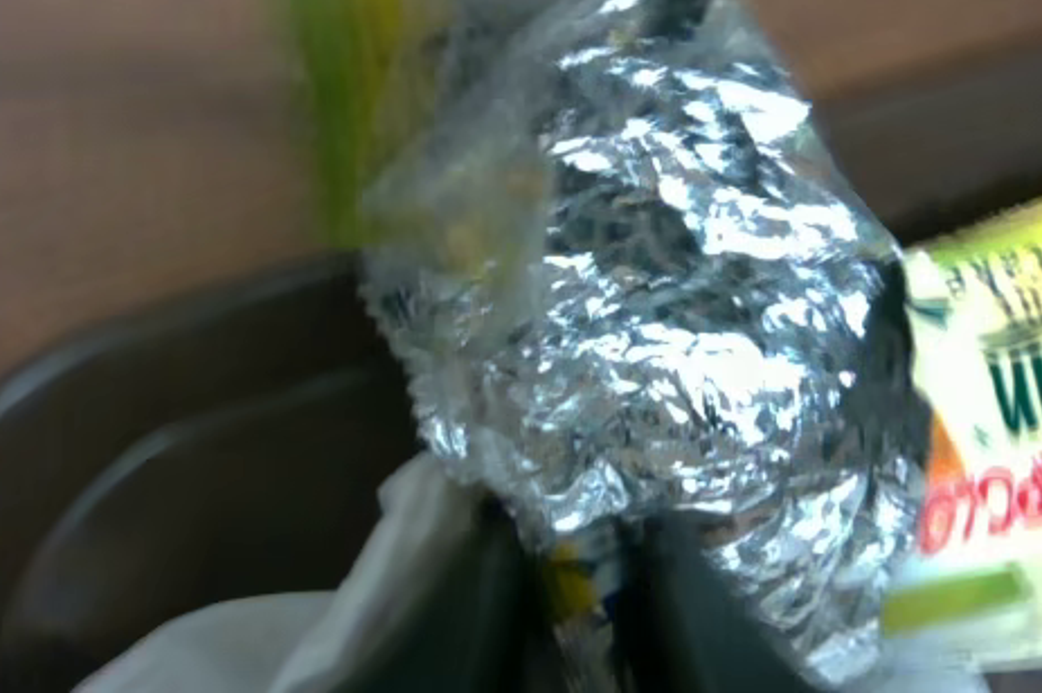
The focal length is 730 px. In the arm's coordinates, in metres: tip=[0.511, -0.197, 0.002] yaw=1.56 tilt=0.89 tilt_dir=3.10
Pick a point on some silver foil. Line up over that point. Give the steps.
Silver foil: at (635, 286)
Going straight down, the gripper lands at: (576, 547)
Offset right in the picture ≈ 0.008 m
Offset up in the picture ≈ 0.034 m
Picture right, in the arm's axes = (cos(yaw), sin(yaw)) = (cos(1.56), sin(1.56)) = (0.011, 1.000)
Picture up, in the arm's axes = (-sin(yaw), cos(yaw)) = (-1.000, 0.011)
Move = offset right * picture right + offset up * picture up = 0.008 * (0.011, 1.000) + 0.034 * (-1.000, 0.011) = (-0.034, 0.008) m
Goal = tip + move = (0.511, -0.197) + (-0.034, 0.008) = (0.477, -0.189) m
Distance to move = sqrt((-0.034)^2 + 0.008^2) = 0.035 m
Lined up before moving (within 0.02 m)? 0.035 >= 0.02, so no
